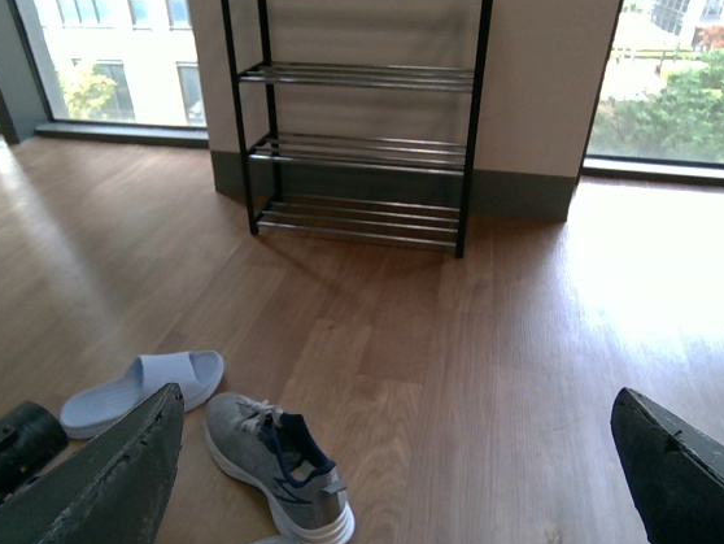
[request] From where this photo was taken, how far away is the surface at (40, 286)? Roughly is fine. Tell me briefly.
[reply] The camera is 106 cm from the surface at (40, 286).
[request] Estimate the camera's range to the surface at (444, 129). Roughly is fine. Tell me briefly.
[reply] The surface at (444, 129) sits about 129 cm away.
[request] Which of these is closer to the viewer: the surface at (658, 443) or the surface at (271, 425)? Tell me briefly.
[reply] The closer one is the surface at (658, 443).
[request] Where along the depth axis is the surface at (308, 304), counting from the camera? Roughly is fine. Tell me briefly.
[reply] Its depth is about 101 cm.
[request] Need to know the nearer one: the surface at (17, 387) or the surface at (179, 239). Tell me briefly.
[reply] Going with the surface at (17, 387).
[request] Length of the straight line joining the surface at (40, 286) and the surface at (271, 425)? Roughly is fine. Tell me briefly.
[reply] The distance is about 77 cm.
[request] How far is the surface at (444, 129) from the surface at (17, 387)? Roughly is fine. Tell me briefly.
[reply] Straight line: 105 cm.
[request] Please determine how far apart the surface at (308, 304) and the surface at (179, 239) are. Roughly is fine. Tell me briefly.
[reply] Close to 43 cm.
